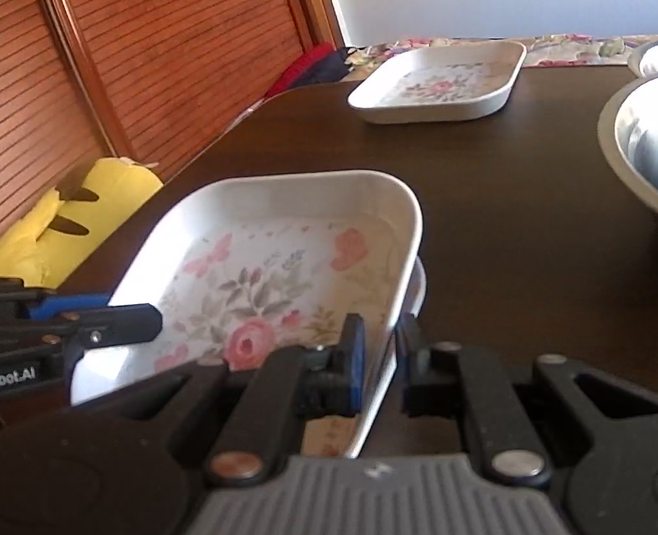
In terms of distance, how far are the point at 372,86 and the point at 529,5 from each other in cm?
172.7

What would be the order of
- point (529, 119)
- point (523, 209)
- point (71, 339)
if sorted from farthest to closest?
point (529, 119)
point (523, 209)
point (71, 339)

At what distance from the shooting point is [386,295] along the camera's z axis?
164 millimetres

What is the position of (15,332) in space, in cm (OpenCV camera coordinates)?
(-11.8, 2.7, 15.0)

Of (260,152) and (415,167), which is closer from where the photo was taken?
(415,167)

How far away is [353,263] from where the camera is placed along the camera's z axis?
0.178m

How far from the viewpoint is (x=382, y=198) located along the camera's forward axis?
182 mm

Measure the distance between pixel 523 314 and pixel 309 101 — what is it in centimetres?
37.2

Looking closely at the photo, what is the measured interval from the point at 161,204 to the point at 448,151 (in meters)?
0.253

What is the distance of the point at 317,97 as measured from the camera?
0.485 metres

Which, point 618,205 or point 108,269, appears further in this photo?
point 108,269

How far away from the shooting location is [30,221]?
2.192 feet

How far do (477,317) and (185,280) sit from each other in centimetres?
12.8

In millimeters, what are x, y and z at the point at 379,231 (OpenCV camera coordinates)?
(19, -14, 182)

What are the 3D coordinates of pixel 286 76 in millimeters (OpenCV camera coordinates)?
(-121, -497, 1187)

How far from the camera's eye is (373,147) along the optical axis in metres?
0.352

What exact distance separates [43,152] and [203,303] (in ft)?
2.524

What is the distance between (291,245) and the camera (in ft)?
0.635

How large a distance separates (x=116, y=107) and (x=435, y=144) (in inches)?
29.38

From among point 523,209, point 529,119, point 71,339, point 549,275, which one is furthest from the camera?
point 529,119

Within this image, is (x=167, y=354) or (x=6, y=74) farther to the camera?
(x=6, y=74)

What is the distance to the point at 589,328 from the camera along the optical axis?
17.2cm

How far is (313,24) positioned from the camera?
123.8 cm
